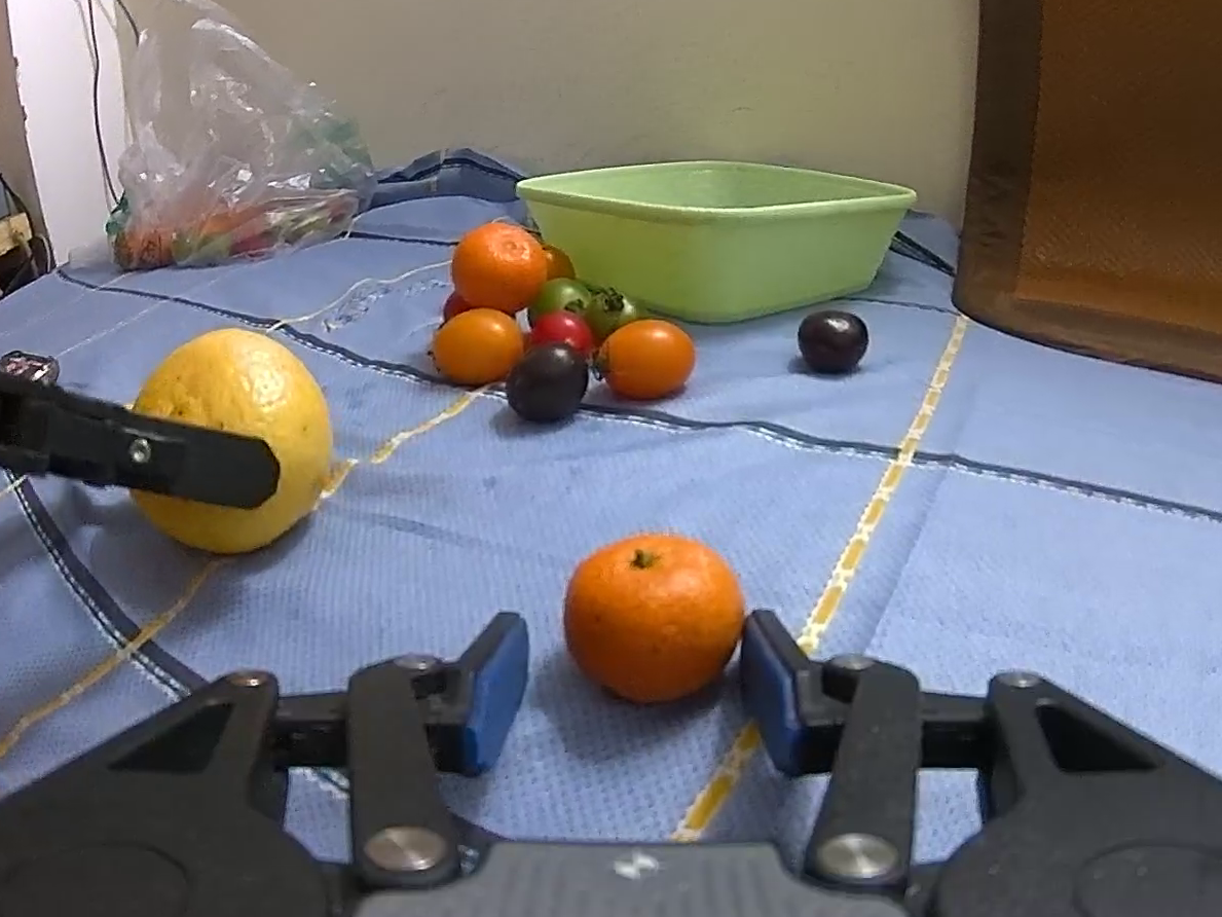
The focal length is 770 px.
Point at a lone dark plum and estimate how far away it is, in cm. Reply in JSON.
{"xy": [835, 340], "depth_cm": 27.5}
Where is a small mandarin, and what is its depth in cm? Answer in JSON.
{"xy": [652, 616], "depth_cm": 12.4}
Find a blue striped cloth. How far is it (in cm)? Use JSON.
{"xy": [1111, 613], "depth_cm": 16.1}
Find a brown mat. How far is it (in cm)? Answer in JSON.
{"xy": [1216, 126], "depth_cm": 28.3}
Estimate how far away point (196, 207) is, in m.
0.503
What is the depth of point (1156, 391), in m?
0.264
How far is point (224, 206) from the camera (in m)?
0.502
